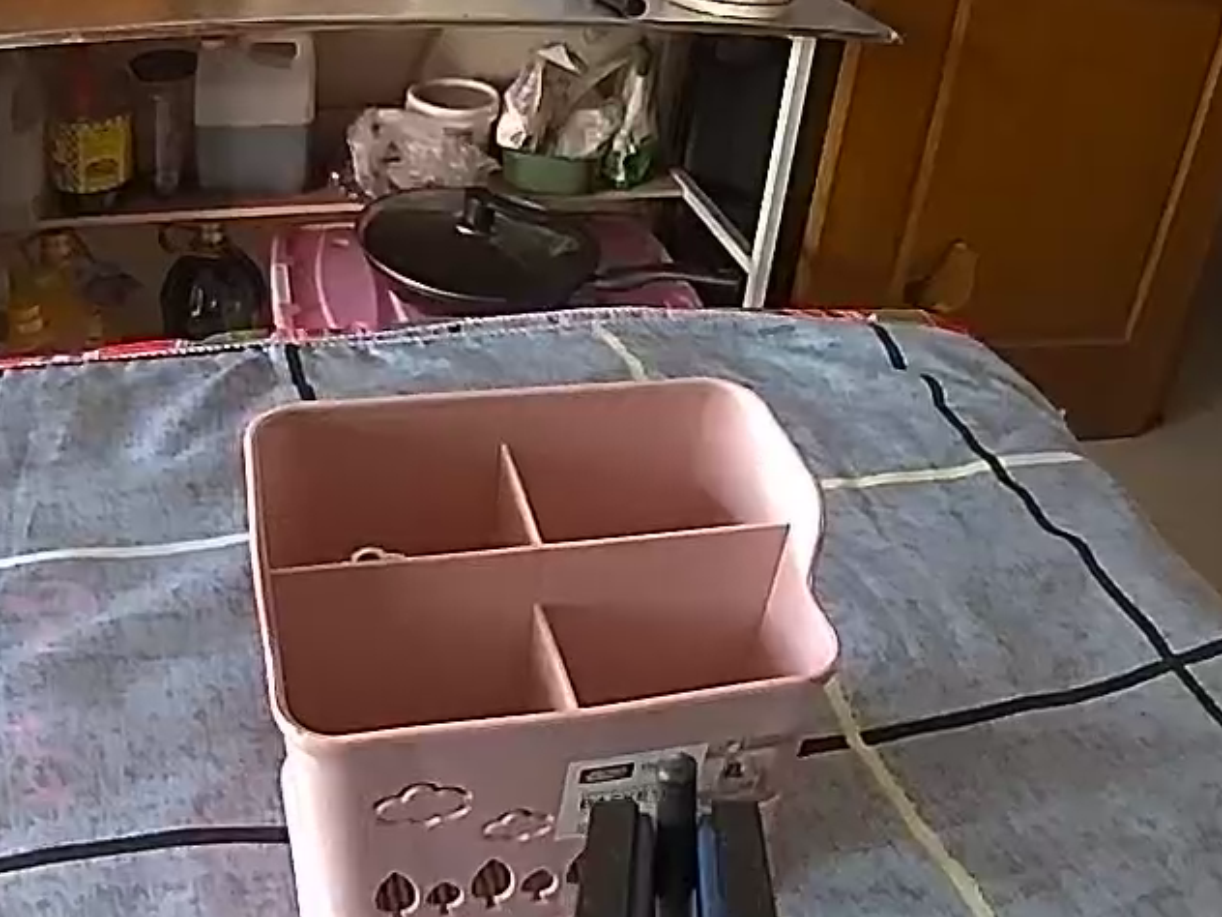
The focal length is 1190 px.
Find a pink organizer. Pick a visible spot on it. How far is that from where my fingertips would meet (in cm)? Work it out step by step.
Where the fingertips would meet: pixel (681, 841), depth ~ 13.1 cm
Pink organizer: pixel (534, 610), depth ~ 32.2 cm
Forward = object depth - fingertip depth = 32.2 - 13.1 = 19.1 cm
Right of the fingertips ~ -4.0 cm
Down from the fingertips ~ -1.3 cm
Total distance = sqrt(forward**2 + right**2 + down**2) = sqrt(19.1**2 + (-4.0)**2 + (-1.3)**2) = 19.6 cm
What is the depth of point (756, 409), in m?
0.35
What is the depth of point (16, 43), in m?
0.97
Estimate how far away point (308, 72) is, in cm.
141.2
